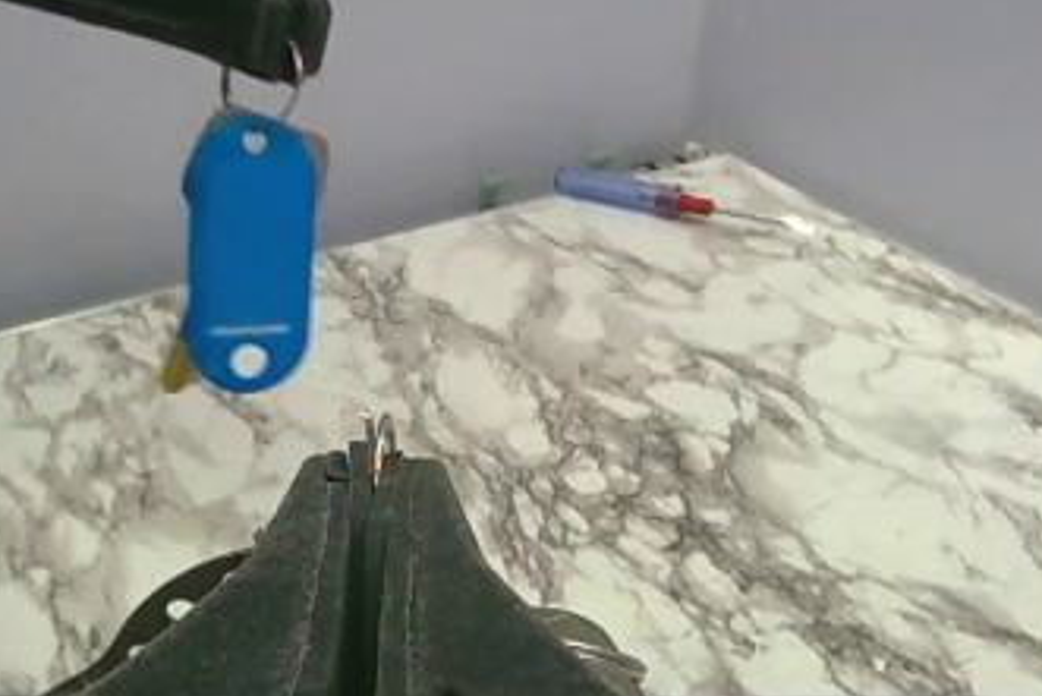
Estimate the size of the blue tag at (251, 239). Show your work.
True size ≈ 4.7 cm
Endpoints: (251, 114), (251, 392)
Apparent size = 392 − 114 = 278 px
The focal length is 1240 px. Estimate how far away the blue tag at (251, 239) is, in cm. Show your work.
Depth = focal length × true size ÷ apparent size = 1240 × 4.7 ÷ 278 = 21.0 cm
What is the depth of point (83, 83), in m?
0.781
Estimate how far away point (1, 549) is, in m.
0.601
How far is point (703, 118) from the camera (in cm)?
103.8
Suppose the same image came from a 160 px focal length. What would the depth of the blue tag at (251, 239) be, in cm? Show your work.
Depth = focal length × true size ÷ apparent size = 160 × 4.7 ÷ 278 = 2.7 cm
